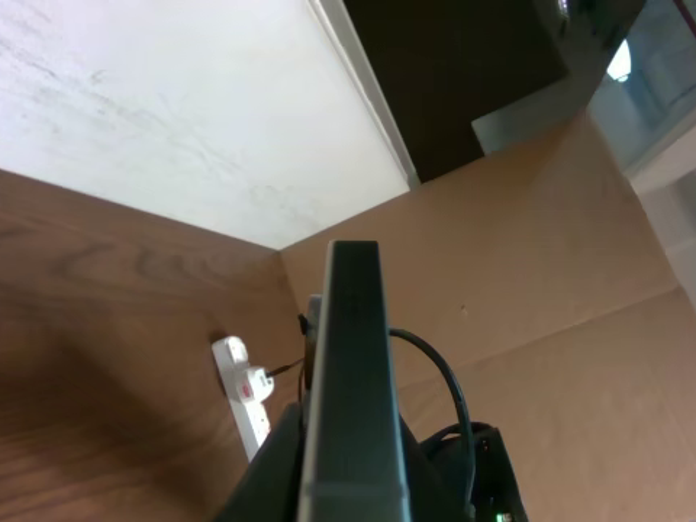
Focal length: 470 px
In the actual world, the surface at column 444, row 403 is how far from the surface at column 29, row 316? Tell me briefly. The distance is about 82.6cm.
Guess how far the surface at column 57, row 99 is from the lens. Tell me briefly. About 41.7cm.
Which of these two is further from the camera: the surface at column 29, row 316, the surface at column 421, row 293? Tell me briefly. The surface at column 421, row 293 is the more distant one.
Depth estimate for the surface at column 355, row 141, please. Tell me briefly. 73.8cm from the camera.
Is the camera closer to the surface at column 384, row 81 than to the surface at column 444, row 403? Reply YES or NO. YES
